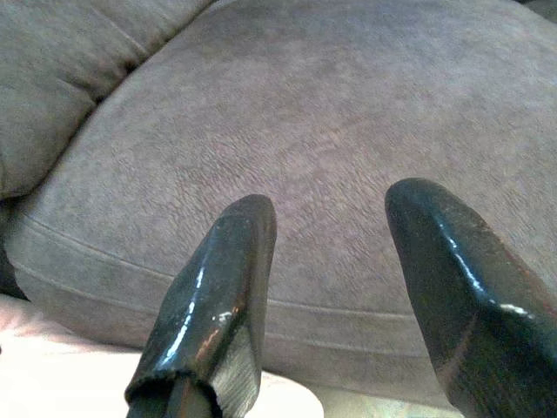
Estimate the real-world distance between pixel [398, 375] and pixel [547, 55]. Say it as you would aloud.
Thirty-two centimetres.
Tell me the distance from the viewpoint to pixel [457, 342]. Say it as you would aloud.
Six centimetres.
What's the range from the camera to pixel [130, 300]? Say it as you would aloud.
Twenty-six centimetres.
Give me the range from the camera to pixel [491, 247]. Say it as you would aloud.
Six centimetres.
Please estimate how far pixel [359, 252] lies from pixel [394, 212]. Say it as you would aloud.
Fourteen centimetres.
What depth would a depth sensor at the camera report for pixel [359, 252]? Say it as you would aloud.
Twenty-three centimetres.
